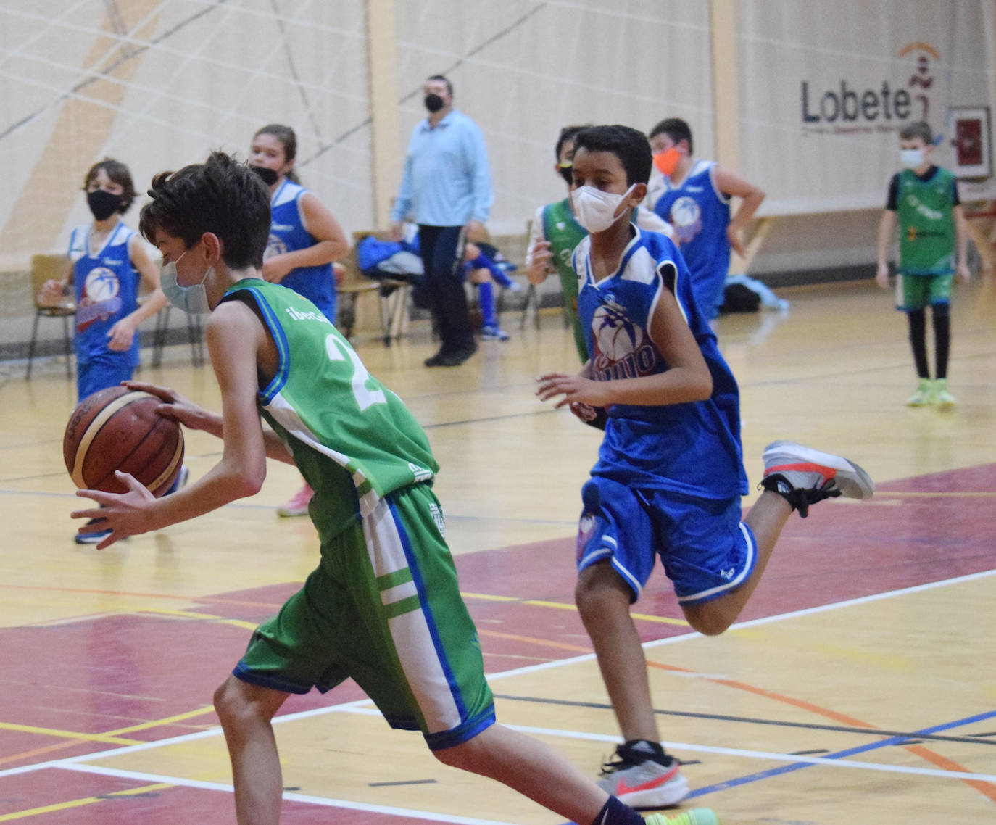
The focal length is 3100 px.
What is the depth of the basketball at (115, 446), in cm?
652.8
